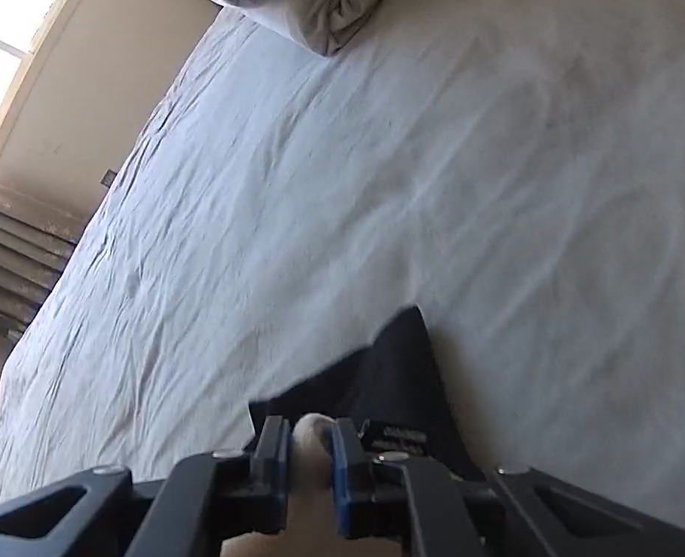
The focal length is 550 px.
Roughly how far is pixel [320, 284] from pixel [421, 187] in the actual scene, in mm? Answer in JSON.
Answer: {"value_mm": 106}
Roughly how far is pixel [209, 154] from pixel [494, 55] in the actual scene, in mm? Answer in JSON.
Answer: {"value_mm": 535}
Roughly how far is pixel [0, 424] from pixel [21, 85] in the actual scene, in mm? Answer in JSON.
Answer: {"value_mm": 1501}
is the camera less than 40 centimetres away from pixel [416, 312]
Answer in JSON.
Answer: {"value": true}
